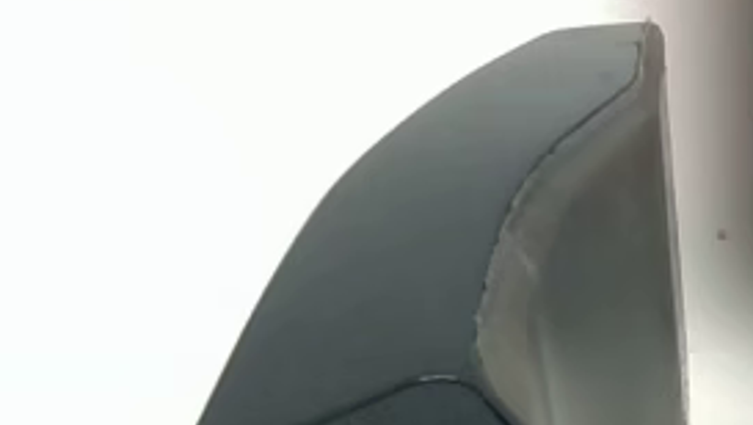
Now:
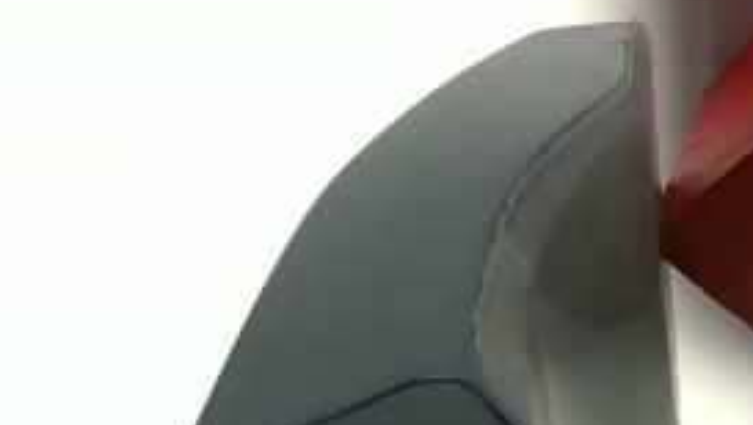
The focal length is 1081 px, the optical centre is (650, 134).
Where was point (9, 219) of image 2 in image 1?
[84, 171]
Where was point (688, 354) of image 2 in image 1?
[748, 295]
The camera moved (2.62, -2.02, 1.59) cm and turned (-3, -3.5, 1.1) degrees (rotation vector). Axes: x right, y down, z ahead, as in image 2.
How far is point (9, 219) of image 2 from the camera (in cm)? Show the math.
Same point in image 1: (84, 171)
Lens distortion: too large to triangulate
Estimated depth ≈ 22.6 cm
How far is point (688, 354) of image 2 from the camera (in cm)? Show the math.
Same point in image 1: (748, 295)
Lens distortion: small
With the camera's turn undone = (748, 295) rotated by (3, 3.5, -1.1) degrees = (817, 236)
Parallax in x = 817 - 688 = 129 px
Pixels from centre = 817 - 650 = 167 px
Depth = (focal length × move right - pixels from centre × move ahead) / parallax = (1081 × 2.62 - 167 × 1.59) / 129 = (2832.22 - 265.53) / 129 = 2566.69 / 129 = 19.9 cm
